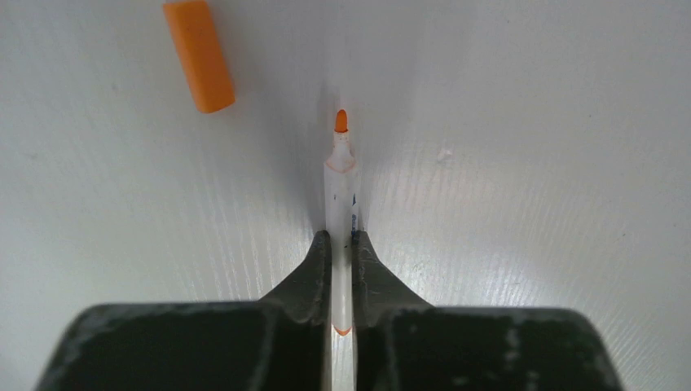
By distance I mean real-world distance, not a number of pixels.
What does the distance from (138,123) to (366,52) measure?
0.079 meters

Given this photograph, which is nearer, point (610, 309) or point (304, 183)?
point (304, 183)

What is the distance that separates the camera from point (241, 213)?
0.139 metres

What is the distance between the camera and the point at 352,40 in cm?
10.6

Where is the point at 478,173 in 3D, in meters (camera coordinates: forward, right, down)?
(0.135, 0.051, -0.009)

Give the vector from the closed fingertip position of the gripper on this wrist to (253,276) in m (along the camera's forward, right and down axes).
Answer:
(0.010, -0.041, 0.019)

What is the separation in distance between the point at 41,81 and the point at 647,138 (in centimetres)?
20.9

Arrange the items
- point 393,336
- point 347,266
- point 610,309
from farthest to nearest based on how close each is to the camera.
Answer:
point 610,309, point 347,266, point 393,336

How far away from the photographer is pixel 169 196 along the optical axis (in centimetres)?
13.3

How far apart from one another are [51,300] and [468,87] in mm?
201

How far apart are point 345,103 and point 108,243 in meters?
0.114

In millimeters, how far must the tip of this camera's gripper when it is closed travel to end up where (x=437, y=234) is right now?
41

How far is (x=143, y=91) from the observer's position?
0.362 ft

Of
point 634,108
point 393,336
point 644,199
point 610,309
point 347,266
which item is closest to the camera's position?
point 393,336

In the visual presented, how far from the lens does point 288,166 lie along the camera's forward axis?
0.129 metres

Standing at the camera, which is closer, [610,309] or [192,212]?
[192,212]

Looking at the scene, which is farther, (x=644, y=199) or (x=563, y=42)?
(x=644, y=199)

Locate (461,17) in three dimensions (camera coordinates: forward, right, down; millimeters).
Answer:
(104, 34, -54)

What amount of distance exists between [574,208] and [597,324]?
95 millimetres

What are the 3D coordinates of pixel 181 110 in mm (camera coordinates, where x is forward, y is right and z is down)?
(115, -55, -28)

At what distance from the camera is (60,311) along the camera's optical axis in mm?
165

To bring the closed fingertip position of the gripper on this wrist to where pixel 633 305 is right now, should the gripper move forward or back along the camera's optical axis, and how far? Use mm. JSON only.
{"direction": "forward", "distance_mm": 39}

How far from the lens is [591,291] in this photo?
7.08 inches

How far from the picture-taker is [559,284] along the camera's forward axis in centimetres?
17.6

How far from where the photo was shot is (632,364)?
0.224 meters

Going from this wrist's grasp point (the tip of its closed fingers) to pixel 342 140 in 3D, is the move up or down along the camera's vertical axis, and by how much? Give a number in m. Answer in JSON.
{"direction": "up", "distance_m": 0.037}

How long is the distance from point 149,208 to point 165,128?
3.6cm
